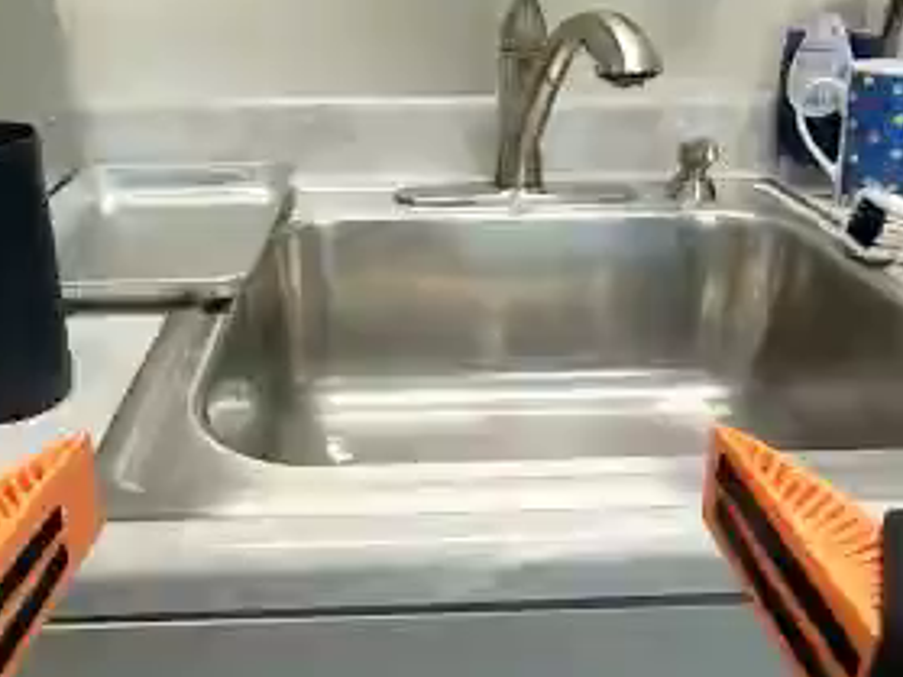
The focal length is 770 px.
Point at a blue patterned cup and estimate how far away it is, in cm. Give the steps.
Pixel: (888, 102)
Edge pixels: (856, 189), (886, 60)
Apparent size = √((886 − 856)² + (189 − 60)²) = 132 px
Real size ≈ 12.8 cm
Depth = focal length × real size ÷ apparent size = 770 × 12.8 ÷ 132 = 74.7 cm
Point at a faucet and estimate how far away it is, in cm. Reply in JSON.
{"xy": [619, 50], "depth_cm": 59.6}
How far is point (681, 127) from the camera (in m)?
0.906
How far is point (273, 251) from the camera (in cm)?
70.9
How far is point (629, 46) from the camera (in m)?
0.594
